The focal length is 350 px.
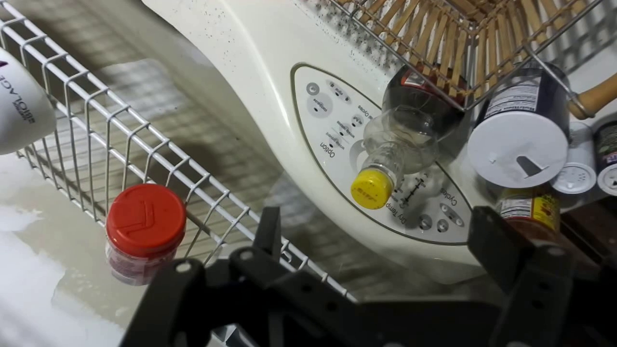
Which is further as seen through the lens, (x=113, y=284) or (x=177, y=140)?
(x=177, y=140)

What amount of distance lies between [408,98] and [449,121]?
5.3cm

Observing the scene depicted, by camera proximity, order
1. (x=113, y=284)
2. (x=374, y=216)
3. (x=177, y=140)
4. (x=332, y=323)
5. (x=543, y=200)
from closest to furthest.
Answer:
(x=332, y=323) < (x=543, y=200) < (x=374, y=216) < (x=113, y=284) < (x=177, y=140)

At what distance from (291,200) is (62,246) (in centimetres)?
41.4

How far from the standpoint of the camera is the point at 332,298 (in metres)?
0.087

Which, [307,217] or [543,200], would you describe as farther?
[307,217]

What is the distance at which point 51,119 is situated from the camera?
1.196 feet

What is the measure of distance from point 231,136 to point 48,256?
393mm

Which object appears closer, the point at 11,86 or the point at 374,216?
the point at 11,86

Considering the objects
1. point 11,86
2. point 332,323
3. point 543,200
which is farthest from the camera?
point 543,200

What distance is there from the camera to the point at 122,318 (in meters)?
0.527

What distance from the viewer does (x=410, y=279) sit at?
809 millimetres

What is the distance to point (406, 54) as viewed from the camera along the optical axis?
0.397 metres

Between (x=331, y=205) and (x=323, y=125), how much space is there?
10.9cm

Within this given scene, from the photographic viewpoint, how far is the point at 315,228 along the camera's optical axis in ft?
2.530

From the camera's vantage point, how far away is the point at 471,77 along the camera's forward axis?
0.396m

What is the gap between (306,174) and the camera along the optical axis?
18.92 inches

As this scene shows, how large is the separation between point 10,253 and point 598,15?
0.791 m

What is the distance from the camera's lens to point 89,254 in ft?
1.797

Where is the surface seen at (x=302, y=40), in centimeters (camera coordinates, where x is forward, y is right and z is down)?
(49.3, -1.0, -18.8)

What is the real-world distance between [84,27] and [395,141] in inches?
28.67

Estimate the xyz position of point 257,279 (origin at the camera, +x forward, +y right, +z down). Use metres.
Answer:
(0.102, -0.015, 0.030)

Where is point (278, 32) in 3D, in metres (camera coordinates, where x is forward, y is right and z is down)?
(0.487, -0.043, -0.197)
